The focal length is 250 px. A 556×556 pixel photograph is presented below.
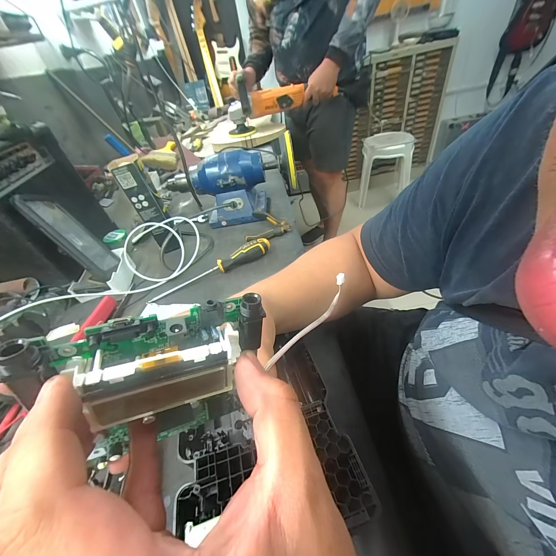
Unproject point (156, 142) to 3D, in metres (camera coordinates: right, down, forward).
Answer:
(-0.550, -0.612, 1.131)

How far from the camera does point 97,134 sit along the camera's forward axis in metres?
0.871

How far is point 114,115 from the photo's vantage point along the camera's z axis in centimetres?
100.1

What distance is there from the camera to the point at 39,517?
0.062m

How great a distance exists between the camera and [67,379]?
9.7 centimetres

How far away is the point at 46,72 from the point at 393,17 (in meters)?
2.117

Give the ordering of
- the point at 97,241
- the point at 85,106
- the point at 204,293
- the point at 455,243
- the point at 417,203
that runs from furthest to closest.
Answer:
the point at 85,106 > the point at 97,241 > the point at 204,293 > the point at 417,203 > the point at 455,243

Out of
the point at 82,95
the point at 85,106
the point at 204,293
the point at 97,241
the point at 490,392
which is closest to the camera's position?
the point at 490,392

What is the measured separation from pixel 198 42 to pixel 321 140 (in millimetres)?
1385

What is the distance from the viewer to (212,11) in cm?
169.5

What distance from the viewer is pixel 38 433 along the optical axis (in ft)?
0.254

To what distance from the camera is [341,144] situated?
3.656 ft

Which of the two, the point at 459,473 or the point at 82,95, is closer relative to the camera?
the point at 459,473

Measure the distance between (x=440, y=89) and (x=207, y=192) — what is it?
209.3 cm

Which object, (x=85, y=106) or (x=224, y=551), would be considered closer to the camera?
(x=224, y=551)

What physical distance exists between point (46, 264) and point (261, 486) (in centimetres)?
53.3

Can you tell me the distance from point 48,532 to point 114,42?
1.562m

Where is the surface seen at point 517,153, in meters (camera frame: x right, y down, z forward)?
(0.183, -0.095, 0.191)

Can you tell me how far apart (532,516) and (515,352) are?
12.3 cm

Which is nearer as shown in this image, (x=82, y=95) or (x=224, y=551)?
(x=224, y=551)

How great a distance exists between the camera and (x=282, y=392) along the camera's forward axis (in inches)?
4.54

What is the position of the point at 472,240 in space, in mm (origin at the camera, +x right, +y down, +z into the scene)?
(172, -33, 222)

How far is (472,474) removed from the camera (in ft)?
0.819
